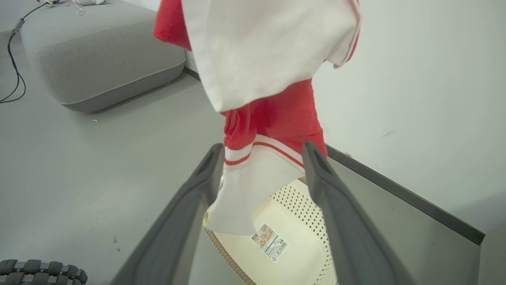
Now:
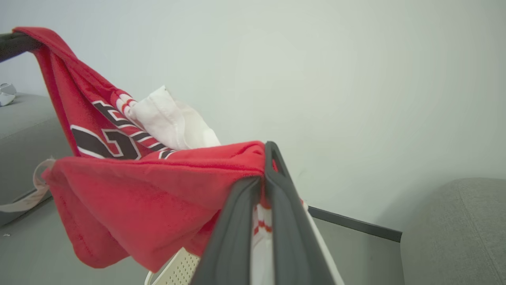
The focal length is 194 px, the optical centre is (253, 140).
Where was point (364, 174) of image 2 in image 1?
[465, 158]
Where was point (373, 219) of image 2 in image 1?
[449, 207]
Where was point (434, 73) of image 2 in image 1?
out of view
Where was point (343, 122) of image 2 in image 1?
[469, 89]
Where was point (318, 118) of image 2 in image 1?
[436, 78]
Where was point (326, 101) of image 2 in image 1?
[457, 58]
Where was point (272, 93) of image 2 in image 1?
[384, 36]
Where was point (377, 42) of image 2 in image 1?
out of view
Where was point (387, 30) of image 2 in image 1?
out of view
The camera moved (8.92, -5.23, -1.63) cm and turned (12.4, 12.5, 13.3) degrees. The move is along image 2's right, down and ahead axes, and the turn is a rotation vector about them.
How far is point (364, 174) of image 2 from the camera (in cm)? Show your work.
Match in image 1: (465, 158)
Lens distortion: too large to triangulate
Estimated depth ≈ 52.6 cm
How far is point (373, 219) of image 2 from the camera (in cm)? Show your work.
Match in image 1: (449, 207)
Lens distortion: too large to triangulate
Estimated depth ≈ 58.2 cm
